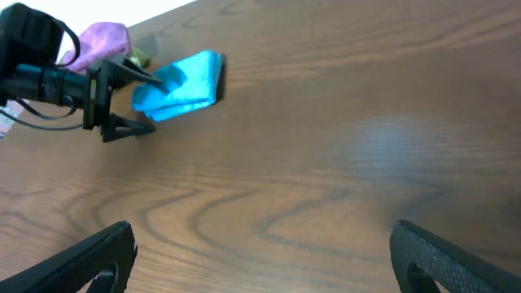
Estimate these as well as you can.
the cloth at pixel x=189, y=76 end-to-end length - 16.8 cm
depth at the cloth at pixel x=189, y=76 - 44.8 cm
